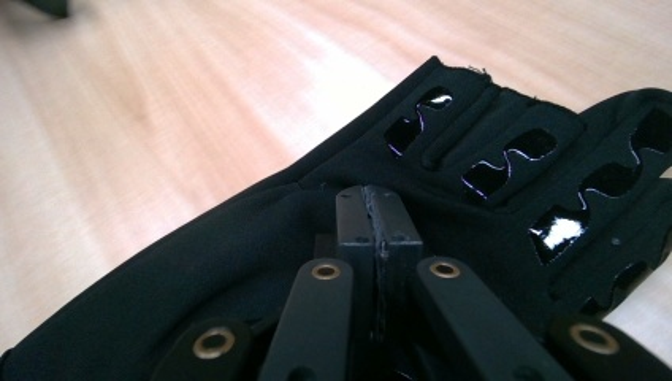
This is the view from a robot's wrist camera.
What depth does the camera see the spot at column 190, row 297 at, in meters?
Close to 0.092 m.
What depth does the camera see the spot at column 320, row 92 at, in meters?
Close to 0.150 m.
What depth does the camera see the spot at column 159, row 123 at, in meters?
Close to 0.152 m.
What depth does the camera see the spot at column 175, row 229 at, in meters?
Close to 0.125 m.
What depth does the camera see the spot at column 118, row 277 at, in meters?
Close to 0.097 m.
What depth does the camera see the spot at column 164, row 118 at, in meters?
Close to 0.153 m.
